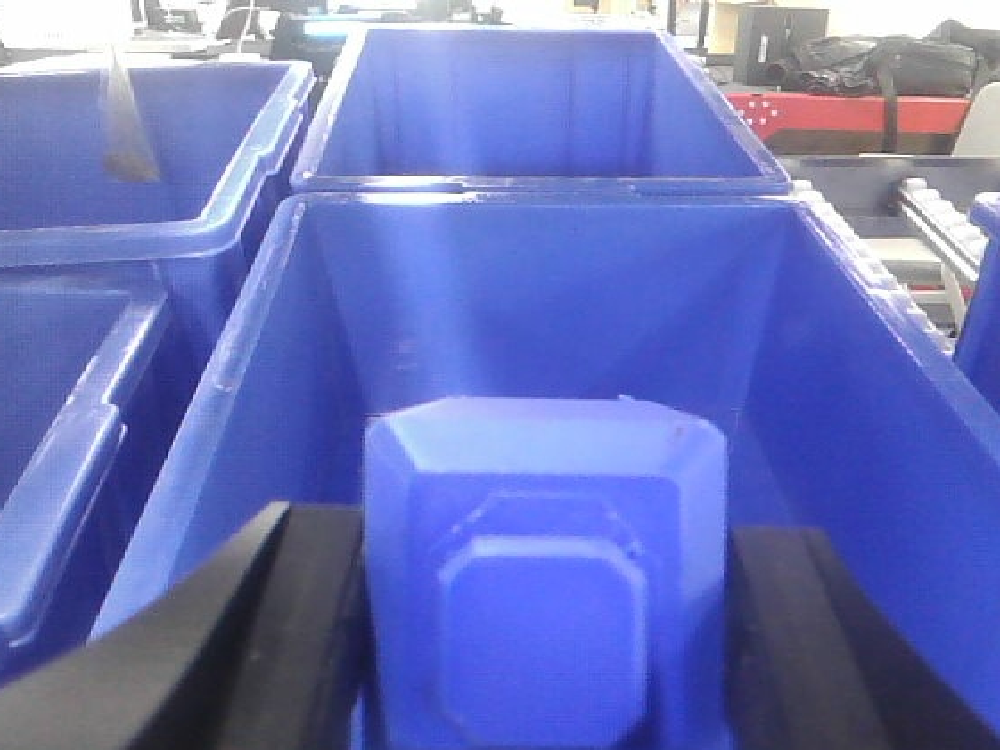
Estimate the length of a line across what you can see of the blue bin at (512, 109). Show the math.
True size: about 34.3 cm
Edges: (320, 109), (733, 110)
Size in the image = sqrt((733 - 320)^2 + (110 - 109)^2) = 413 px
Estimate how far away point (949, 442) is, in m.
0.397
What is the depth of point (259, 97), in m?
0.752
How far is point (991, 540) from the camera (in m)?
0.365
